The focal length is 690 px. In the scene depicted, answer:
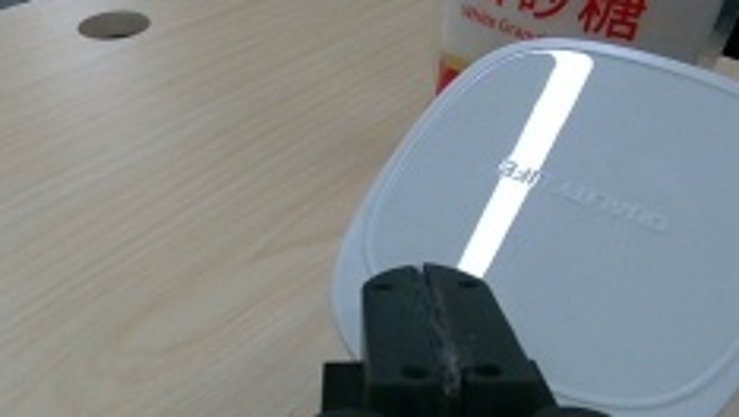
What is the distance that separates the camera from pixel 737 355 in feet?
0.309

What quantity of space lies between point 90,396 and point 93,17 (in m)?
0.345

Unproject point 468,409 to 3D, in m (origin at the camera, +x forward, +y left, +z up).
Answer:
(0.077, -0.011, -0.023)

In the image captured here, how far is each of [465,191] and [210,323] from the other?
164 millimetres

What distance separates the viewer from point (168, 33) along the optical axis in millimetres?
485

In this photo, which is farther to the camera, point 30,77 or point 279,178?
point 30,77

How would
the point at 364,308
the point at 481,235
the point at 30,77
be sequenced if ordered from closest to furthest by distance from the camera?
the point at 364,308
the point at 481,235
the point at 30,77

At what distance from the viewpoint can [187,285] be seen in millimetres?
286

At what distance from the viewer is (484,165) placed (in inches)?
5.45

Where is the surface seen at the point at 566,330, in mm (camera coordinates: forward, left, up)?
(106, -31, -19)

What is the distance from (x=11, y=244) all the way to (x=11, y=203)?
3.3 cm

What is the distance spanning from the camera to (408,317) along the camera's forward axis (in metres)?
0.095

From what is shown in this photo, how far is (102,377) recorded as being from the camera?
246 millimetres

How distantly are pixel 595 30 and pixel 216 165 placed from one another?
19.4cm

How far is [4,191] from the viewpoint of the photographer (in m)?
0.333

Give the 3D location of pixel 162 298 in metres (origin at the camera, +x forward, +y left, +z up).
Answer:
(0.280, 0.085, -0.037)

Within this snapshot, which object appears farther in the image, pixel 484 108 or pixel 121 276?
pixel 121 276

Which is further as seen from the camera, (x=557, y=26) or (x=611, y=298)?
(x=557, y=26)

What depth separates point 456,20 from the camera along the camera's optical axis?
29.8cm

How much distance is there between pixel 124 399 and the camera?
0.783 feet

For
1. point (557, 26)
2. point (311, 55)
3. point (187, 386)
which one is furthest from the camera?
point (311, 55)

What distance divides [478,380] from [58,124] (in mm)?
364

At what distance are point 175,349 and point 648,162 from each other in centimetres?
19.3
